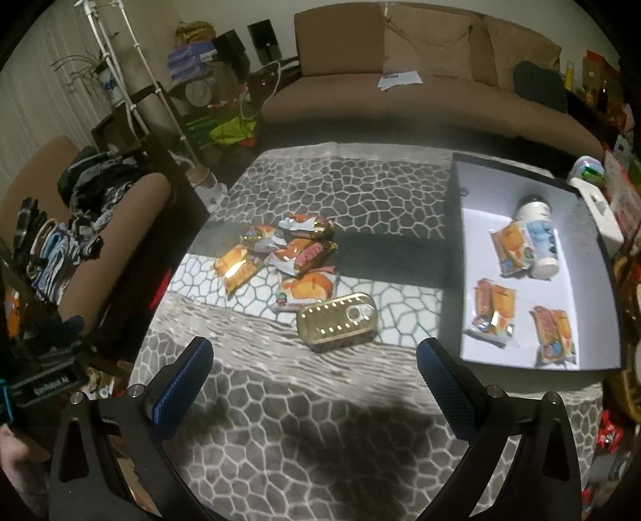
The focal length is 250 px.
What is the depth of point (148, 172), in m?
0.821
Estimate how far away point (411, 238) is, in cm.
39.3
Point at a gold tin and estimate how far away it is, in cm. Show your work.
Location: (337, 321)
Edge pixels: (297, 332), (378, 313)
Span in pixels = √((378 - 297)² + (332 - 313)²) = 83 px
Actual span ≈ 9.9 cm
Distance = focal length · actual span / span in pixels = 250 · 9.9 / 83 = 29.8 cm
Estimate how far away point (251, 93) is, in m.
1.010
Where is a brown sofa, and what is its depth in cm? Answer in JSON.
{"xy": [421, 91], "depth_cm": 79.3}
